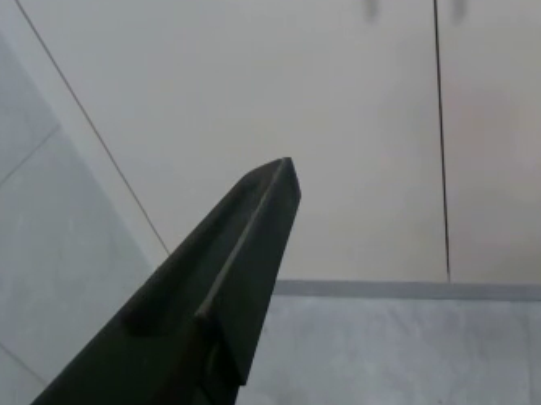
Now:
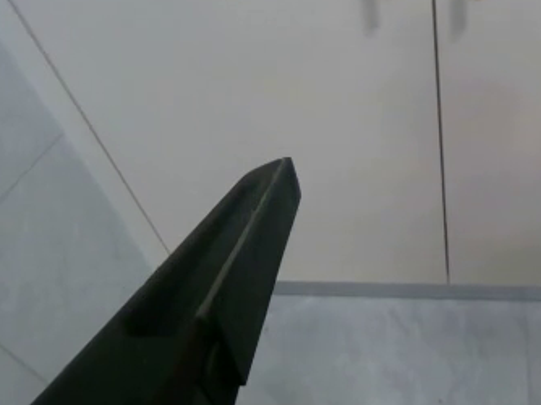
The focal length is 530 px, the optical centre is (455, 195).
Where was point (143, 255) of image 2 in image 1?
[143, 254]
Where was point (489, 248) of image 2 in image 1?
[491, 245]
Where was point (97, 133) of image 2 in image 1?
[95, 126]
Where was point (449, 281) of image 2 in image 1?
[450, 279]
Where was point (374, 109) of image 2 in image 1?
[375, 100]
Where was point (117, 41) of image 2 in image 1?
[116, 30]
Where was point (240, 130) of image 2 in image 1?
[239, 122]
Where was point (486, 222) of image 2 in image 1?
[487, 218]
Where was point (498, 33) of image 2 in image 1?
[499, 22]
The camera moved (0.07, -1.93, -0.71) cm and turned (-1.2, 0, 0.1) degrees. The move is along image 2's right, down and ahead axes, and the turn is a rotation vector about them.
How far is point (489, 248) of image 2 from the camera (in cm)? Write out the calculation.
Same point in image 1: (491, 245)
Lens distortion: small
Without the rotation = (491, 245) rotated by (1.2, 0, -0.1) degrees = (491, 234)
Disparity in y = 234 - 248 = -14 px
Pixels from centre = 234 - 195 = 39 px
Depth = (focal length * move down - pixels from centre * move ahead) / disparity = (530 * (-1.93) - 39 * (-0.71)) / (-14) = (-1022.9 - (-27.69)) / (-14) = -995.21 / (-14) = 71.1 cm
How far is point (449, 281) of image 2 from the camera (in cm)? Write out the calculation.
Same point in image 1: (450, 279)
Lens distortion: small
Without the rotation = (450, 279) rotated by (1.2, 0, -0.1) degrees = (450, 268)
Disparity in y = 268 - 281 = -13 px
Pixels from centre = 268 - 195 = 73 px
Depth = (focal length * move down - pixels from centre * move ahead) / disparity = (530 * (-1.93) - 73 * (-0.71)) / (-13) = (-1022.9 - (-51.83)) / (-13) = -971.07 / (-13) = 74.7 cm
